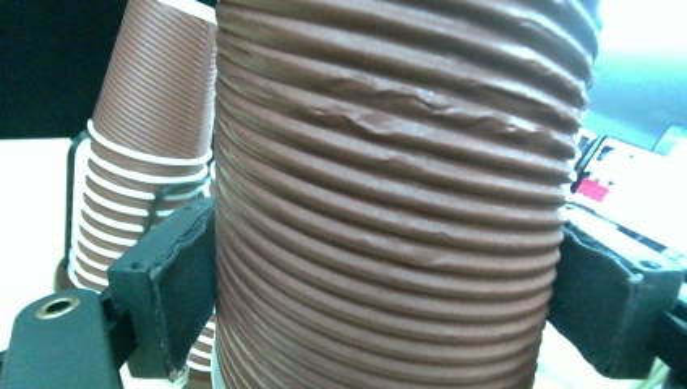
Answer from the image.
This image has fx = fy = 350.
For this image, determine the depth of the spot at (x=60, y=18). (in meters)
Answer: 0.987m
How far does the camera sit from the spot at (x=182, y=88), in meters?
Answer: 0.244m
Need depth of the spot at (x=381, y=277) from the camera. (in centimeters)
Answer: 5.3cm
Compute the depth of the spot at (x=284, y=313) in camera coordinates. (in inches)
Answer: 2.3in
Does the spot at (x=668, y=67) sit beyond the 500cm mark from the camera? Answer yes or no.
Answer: no
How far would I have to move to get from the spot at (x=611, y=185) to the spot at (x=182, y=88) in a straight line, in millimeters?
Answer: 2058mm
